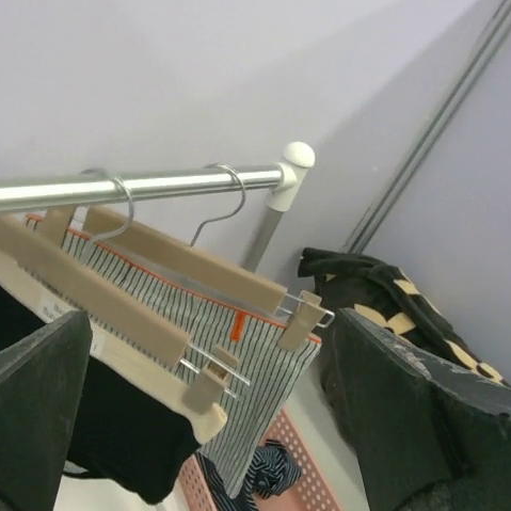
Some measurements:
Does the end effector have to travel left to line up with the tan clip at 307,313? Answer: No
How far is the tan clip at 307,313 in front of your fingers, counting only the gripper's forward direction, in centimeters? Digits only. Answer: 14.1
